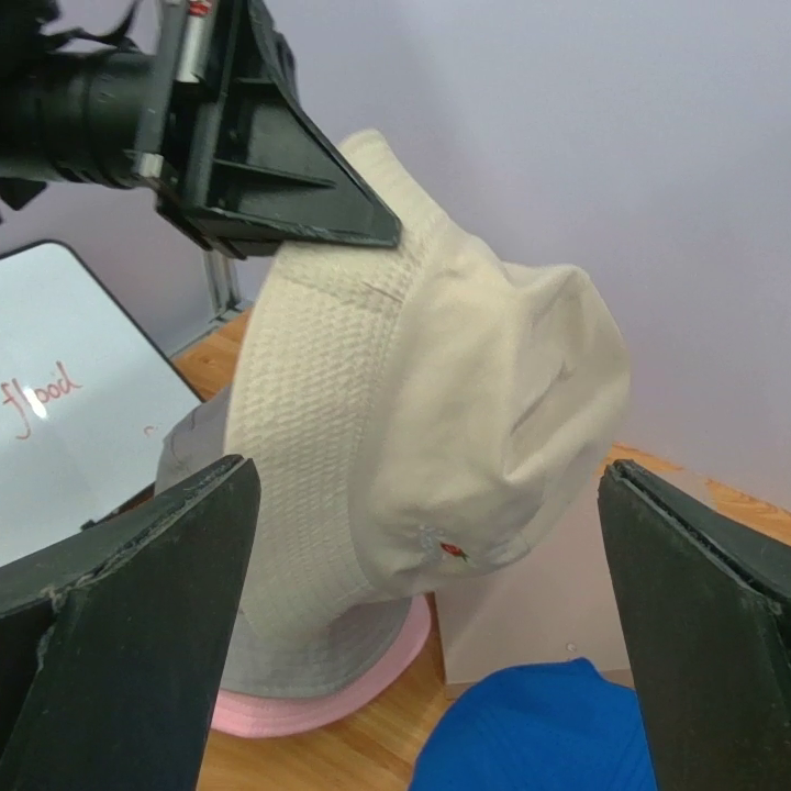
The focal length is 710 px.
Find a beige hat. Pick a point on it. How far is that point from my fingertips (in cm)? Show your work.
Where the fingertips would meet: pixel (424, 474), depth ≈ 14.9 cm
Beige hat: pixel (433, 380), depth ≈ 28.5 cm
Ahead = object depth - fingertip depth = 28.5 - 14.9 = 13.6 cm
Right of the fingertips ≈ 0.3 cm
Down from the fingertips ≈ -2.2 cm
Straight-line distance = √(ahead² + right² + down²) = √(13.6² + 0.3² + (-2.2)²) = 13.8 cm
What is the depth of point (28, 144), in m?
0.304
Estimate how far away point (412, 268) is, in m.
0.284
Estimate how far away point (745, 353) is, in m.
0.680
